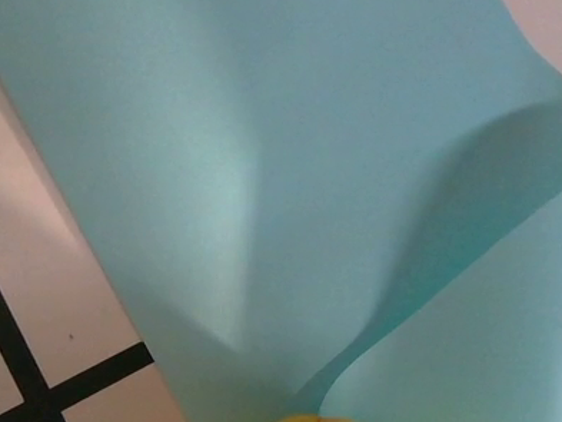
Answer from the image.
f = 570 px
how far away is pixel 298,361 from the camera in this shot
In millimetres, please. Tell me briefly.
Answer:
Pixel 298,361 lies at roughly 97 mm from the camera.
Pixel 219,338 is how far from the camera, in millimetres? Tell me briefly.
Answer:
Relative to the camera, pixel 219,338 sits at a depth of 95 mm.
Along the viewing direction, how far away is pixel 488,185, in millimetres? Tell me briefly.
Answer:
The z-distance from the camera to pixel 488,185 is 111 mm.
